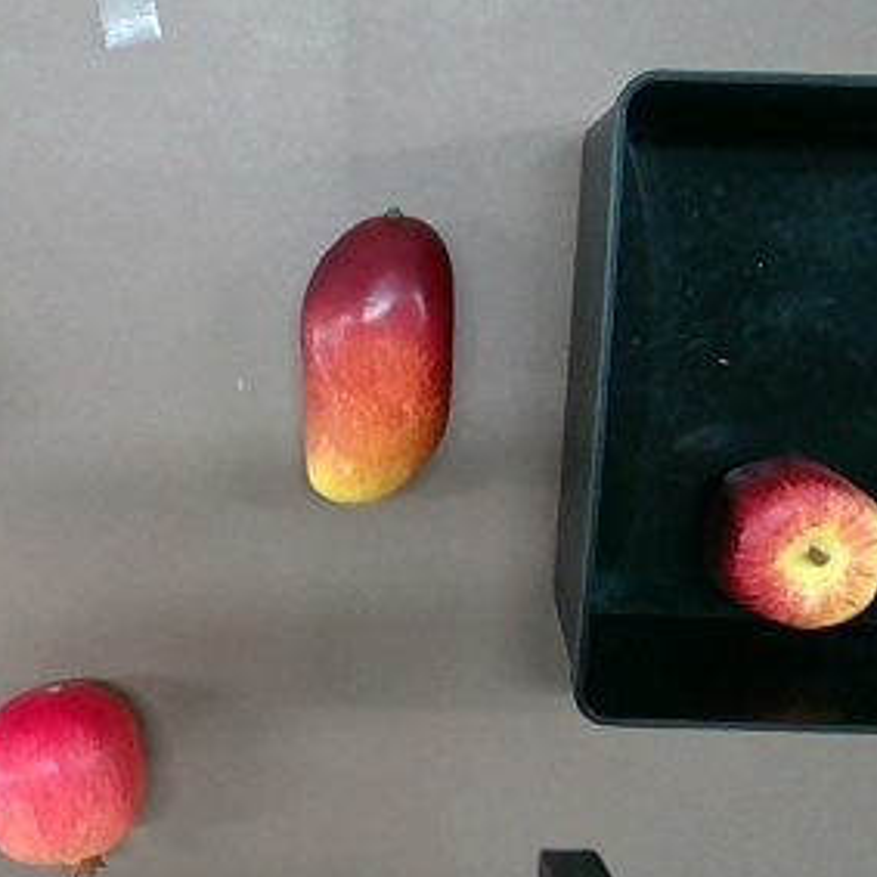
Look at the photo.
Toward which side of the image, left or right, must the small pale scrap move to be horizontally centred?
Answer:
right
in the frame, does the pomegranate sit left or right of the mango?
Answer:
left
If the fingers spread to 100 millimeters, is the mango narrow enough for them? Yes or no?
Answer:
yes
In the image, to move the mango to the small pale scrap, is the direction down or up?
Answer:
up
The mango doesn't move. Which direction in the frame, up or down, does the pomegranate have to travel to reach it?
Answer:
up
